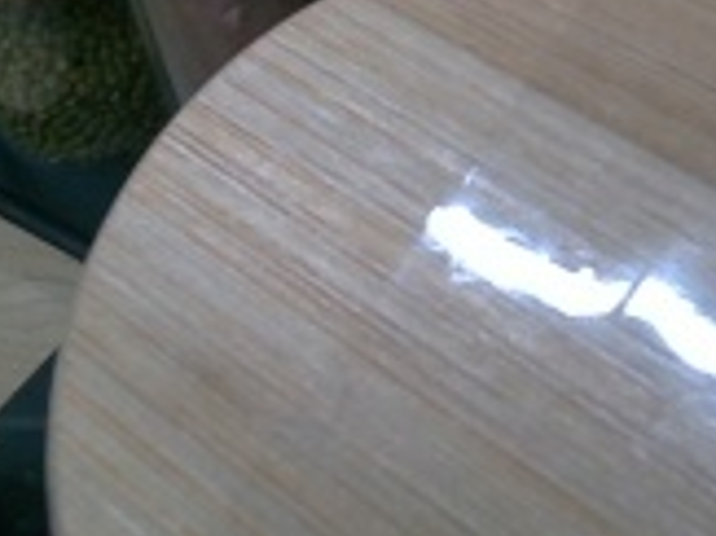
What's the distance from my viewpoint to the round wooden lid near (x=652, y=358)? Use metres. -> The camera sees the round wooden lid near (x=652, y=358) at a depth of 0.065 metres.
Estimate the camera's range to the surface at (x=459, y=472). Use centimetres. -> The distance between the lens and the surface at (x=459, y=472) is 6.4 centimetres.
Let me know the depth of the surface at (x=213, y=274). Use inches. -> The camera sees the surface at (x=213, y=274) at a depth of 2.9 inches.
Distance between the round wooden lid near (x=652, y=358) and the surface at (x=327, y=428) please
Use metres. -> The actual distance between the round wooden lid near (x=652, y=358) and the surface at (x=327, y=428) is close to 0.023 metres.
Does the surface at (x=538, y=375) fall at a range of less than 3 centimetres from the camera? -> no
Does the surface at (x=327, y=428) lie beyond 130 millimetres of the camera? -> no
